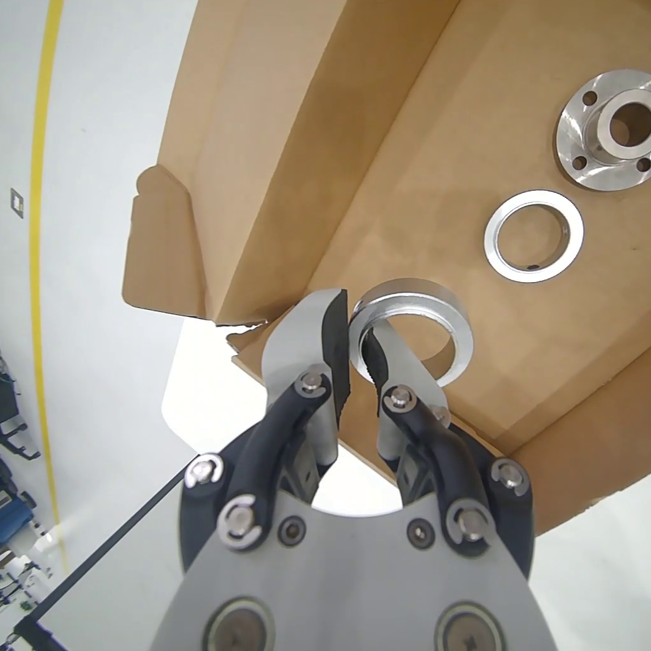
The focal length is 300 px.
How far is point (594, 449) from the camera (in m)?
0.168
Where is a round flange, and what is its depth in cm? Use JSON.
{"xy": [618, 128], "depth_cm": 14.2}
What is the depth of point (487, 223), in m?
0.178
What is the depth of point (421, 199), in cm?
18.6
